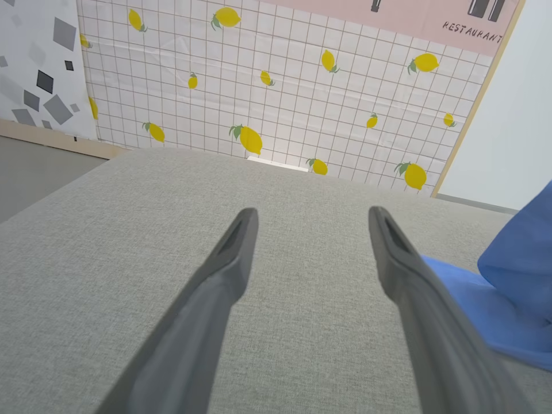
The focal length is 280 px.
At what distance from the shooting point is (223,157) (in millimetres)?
478

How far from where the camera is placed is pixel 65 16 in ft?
2.839

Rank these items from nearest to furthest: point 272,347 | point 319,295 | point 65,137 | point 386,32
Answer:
point 272,347 < point 319,295 < point 386,32 < point 65,137

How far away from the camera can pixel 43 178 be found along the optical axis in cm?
98.9

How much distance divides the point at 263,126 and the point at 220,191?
2.067 ft

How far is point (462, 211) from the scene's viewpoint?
1.408ft

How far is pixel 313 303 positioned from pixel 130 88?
1.005 metres

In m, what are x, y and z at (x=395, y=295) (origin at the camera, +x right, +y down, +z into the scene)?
(0.035, 0.026, 0.081)

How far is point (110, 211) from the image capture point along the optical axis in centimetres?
33.1

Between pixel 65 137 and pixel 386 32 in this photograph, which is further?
pixel 65 137

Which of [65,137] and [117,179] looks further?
[65,137]

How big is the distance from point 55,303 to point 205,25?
33.50 inches

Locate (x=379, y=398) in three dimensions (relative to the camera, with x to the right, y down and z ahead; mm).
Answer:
(71, 132, 190)

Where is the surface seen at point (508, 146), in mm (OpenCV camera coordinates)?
(917, -237, 1012)

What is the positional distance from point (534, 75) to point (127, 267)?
131.3 centimetres

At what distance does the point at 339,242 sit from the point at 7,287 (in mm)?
299

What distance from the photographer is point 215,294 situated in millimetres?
82

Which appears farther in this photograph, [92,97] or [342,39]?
[92,97]

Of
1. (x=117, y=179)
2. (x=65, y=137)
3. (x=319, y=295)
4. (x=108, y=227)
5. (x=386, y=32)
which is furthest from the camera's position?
(x=65, y=137)

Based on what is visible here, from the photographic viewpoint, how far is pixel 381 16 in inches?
28.86

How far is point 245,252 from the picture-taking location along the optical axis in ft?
0.316

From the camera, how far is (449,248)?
0.330 m

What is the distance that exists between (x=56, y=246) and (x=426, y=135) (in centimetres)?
95.7
